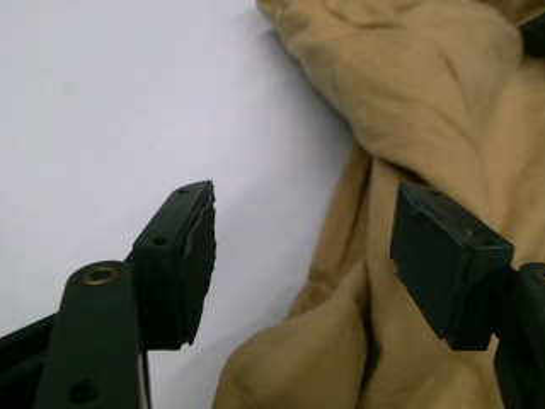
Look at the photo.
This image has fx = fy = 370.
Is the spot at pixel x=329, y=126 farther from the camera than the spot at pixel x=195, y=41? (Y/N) N
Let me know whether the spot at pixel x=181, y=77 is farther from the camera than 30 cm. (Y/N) N
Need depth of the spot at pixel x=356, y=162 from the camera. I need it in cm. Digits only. 17.6
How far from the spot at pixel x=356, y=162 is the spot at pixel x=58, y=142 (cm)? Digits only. 15.0
